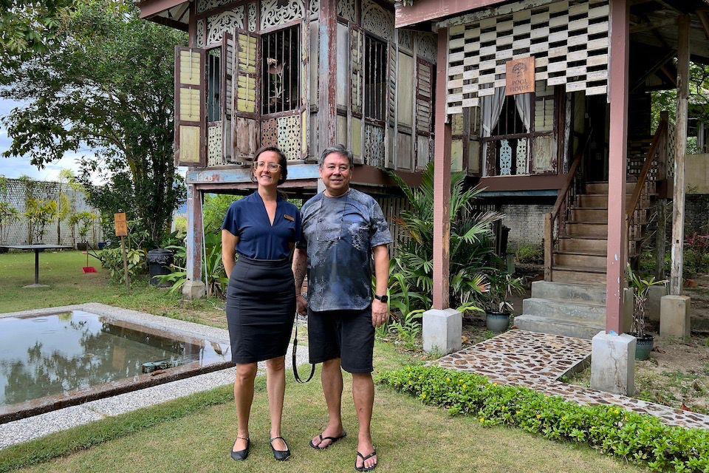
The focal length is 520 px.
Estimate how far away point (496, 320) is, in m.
6.72
